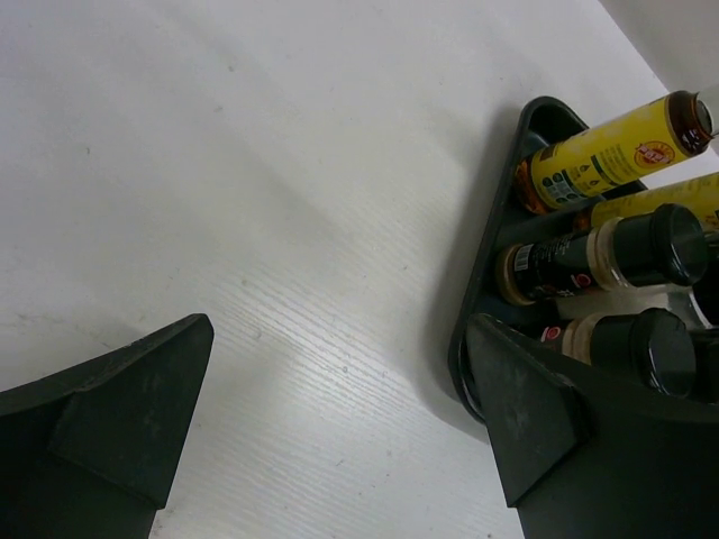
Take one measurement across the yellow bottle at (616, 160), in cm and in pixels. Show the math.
True span ≈ 3.8 cm
Edges: (601, 125), (626, 184)
Span in pixels = √((626 − 601)² + (184 − 125)²) = 64 px
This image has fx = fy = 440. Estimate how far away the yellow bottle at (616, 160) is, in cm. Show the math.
Depth = focal length × true span / span in pixels = 440 × 3.8 / 64 = 26.1 cm
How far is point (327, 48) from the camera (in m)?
0.253
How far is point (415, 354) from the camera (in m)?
0.248
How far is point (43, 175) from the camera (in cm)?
17.4
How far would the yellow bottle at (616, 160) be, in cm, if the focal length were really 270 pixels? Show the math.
Depth = focal length × true span / span in pixels = 270 × 3.8 / 64 = 16.0 cm
